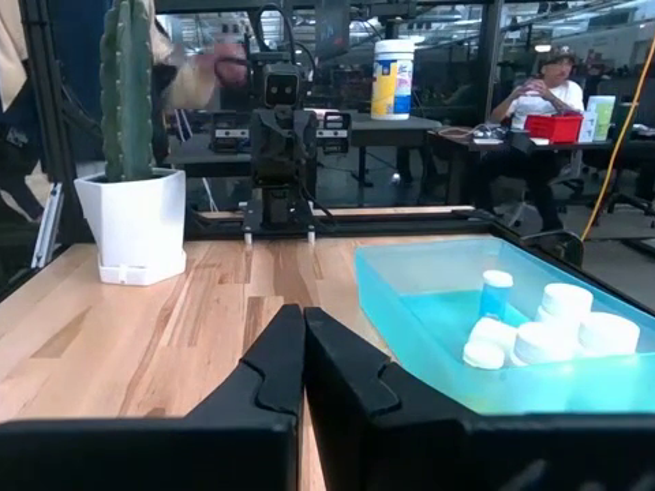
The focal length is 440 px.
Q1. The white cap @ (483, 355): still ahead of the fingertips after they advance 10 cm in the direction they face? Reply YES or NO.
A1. YES

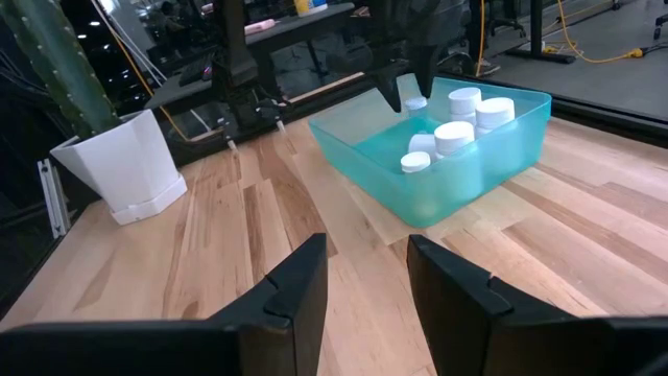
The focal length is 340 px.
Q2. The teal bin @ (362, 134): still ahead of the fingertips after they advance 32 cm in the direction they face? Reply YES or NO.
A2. YES

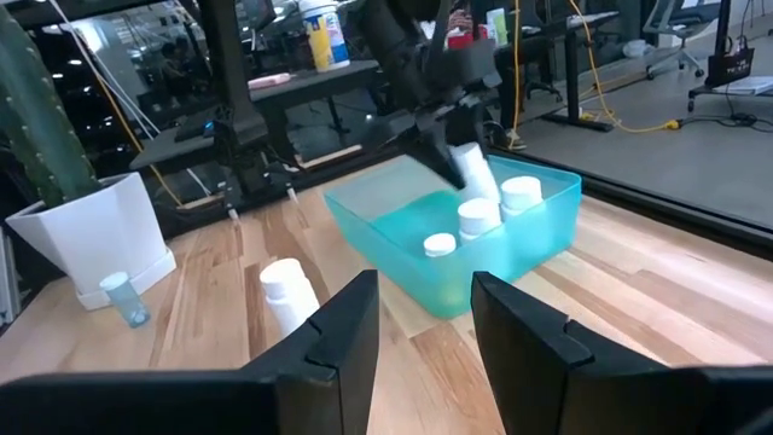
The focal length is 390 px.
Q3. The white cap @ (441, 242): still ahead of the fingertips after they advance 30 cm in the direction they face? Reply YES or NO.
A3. NO

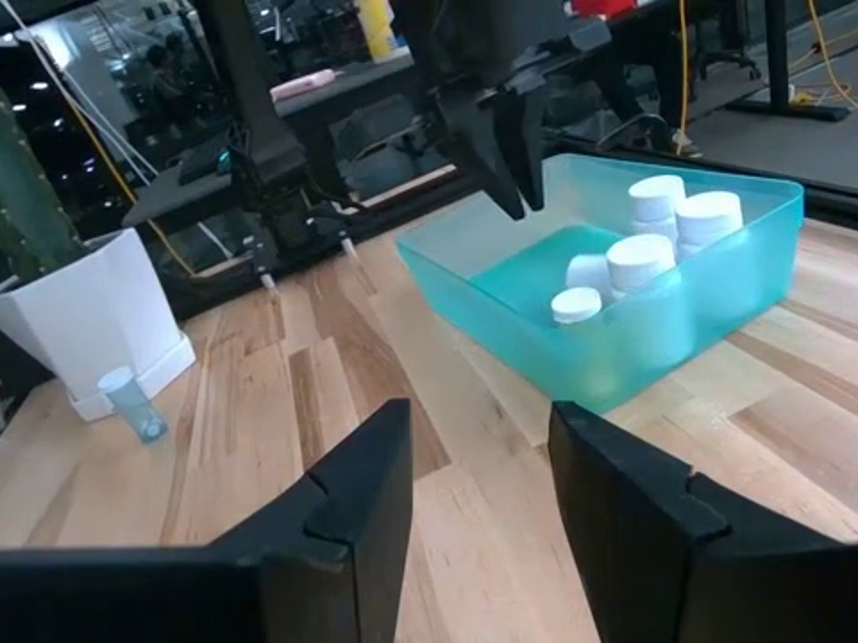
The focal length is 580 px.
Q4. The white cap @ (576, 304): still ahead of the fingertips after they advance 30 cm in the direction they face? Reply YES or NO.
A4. NO

